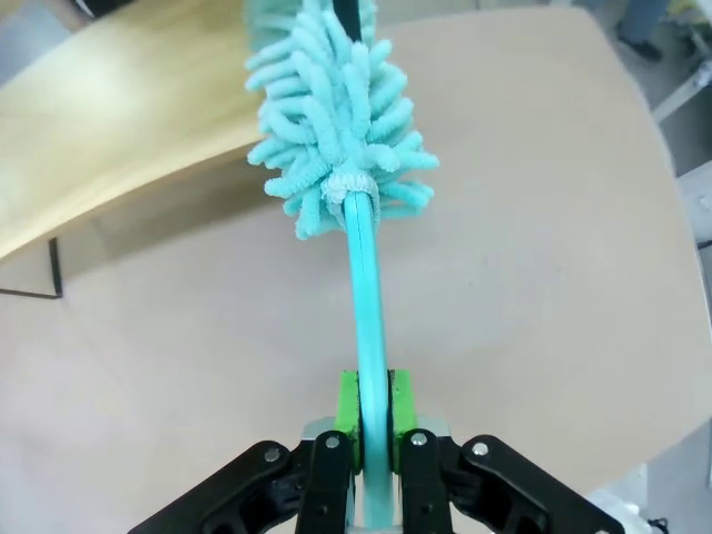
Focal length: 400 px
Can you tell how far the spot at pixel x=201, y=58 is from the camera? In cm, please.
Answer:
25.7 centimetres
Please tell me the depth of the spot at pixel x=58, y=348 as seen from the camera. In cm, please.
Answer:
40.3 centimetres
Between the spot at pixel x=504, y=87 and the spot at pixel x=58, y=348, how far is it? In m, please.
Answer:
0.629 metres
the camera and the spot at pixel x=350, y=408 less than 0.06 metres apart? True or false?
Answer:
false
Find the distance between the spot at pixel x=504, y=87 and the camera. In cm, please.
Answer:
40.9 centimetres
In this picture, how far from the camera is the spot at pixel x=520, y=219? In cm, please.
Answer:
39.5 centimetres
